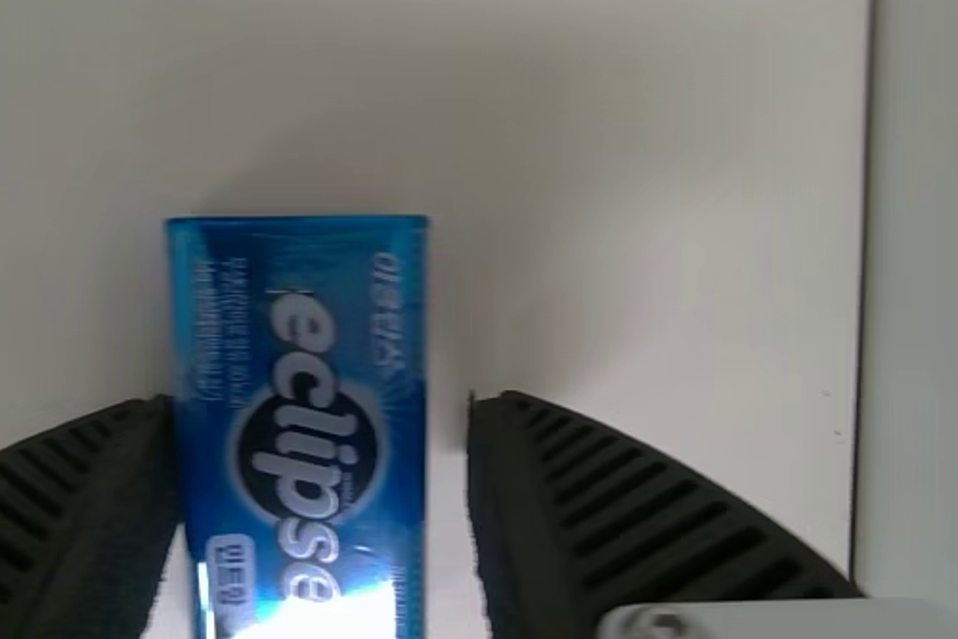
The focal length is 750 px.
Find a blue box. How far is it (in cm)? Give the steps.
Pixel: (301, 310)
Edges: (178, 460), (423, 456)
Span in pixels = sqrt((423 - 178)^2 + (460 - 456)^2) = 245 px
Physical span ≈ 3.4 cm
Distance = focal length * physical span / span in pixels = 750 * 3.4 / 245 = 10.4 cm
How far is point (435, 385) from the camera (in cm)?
13.6
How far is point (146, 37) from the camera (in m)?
0.117
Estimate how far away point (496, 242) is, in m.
0.133
